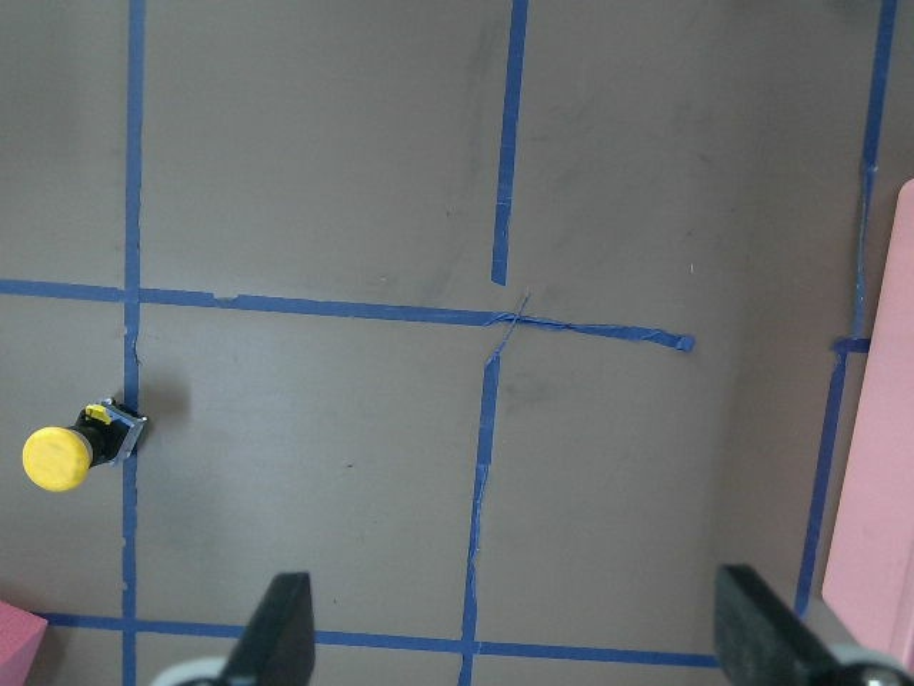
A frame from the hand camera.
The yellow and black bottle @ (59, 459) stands 2.9 inches high.
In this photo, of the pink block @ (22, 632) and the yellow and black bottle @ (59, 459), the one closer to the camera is the yellow and black bottle.
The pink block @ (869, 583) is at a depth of 16.4 inches.
